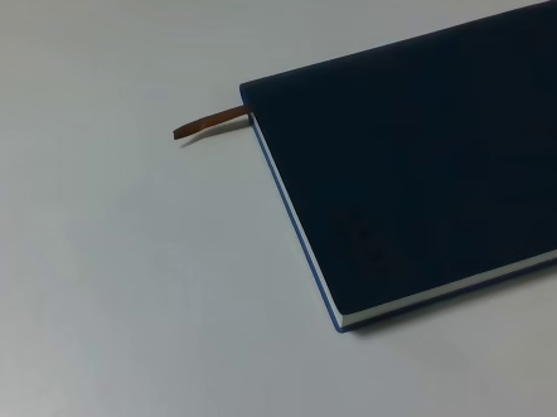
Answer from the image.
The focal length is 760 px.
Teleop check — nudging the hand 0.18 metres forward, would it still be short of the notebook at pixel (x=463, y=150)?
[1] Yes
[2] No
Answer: 1
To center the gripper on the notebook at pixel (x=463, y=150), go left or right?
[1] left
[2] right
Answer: 2
